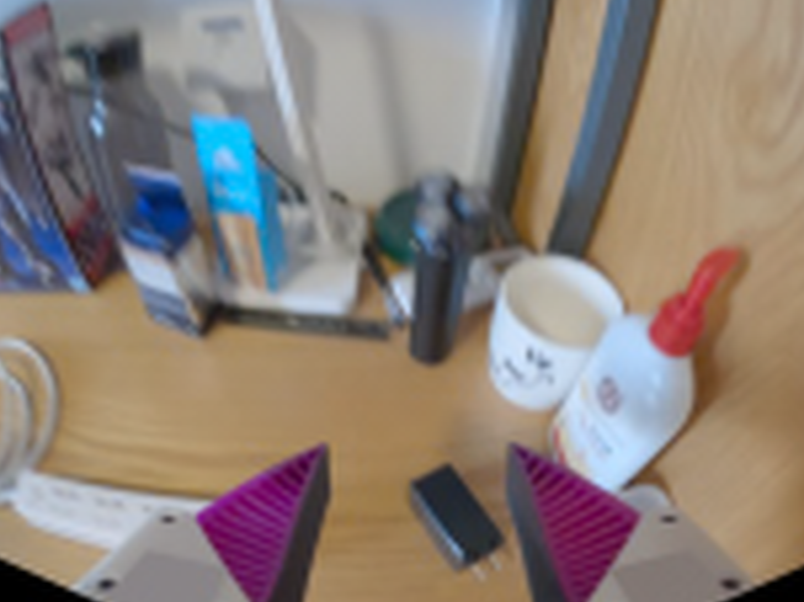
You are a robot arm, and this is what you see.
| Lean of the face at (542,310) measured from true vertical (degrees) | 84 |
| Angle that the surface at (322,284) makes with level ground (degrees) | 7 |
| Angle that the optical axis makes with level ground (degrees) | 45 |
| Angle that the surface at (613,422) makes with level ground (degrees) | 90 |
